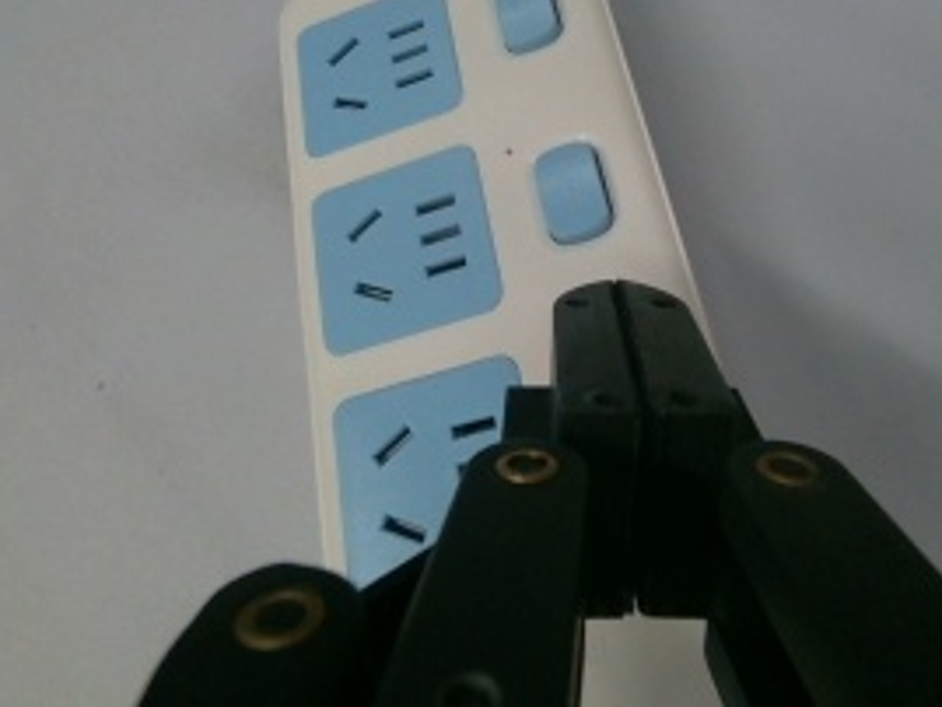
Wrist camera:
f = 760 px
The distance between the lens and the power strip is 5.4 inches.
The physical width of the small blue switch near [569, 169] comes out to 0.4 inches.
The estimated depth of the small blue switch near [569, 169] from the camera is 5.3 inches.
